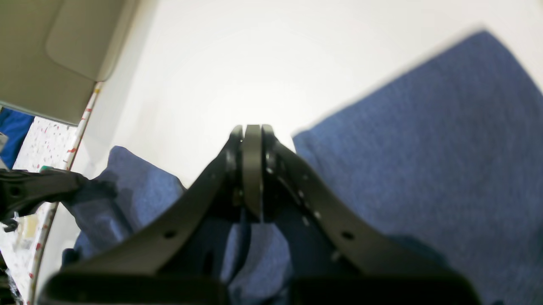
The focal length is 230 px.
the point at (75,192) depth from viewpoint	34 cm.
the point at (476,234) depth from viewpoint	14 cm.
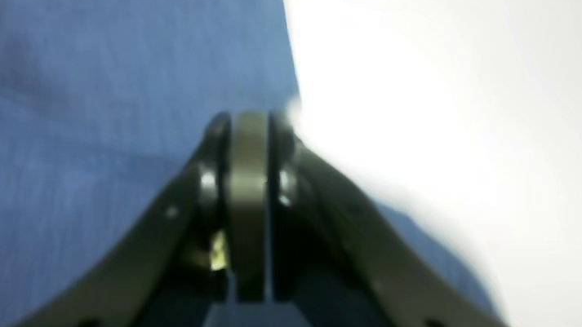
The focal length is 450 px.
the point at (439,91) depth from viewpoint	19 cm.
the point at (335,196) depth from viewpoint	9 cm.
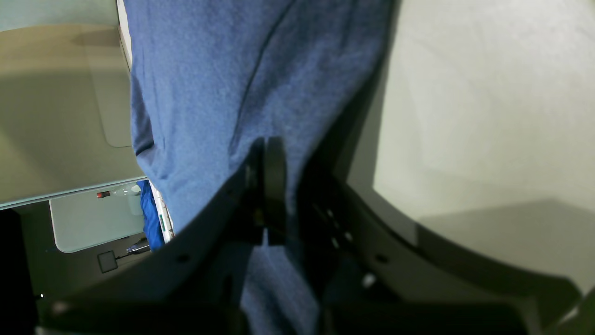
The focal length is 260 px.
the point at (121,83) depth from viewpoint	76 cm.
the point at (108,160) depth from viewpoint	68 cm.
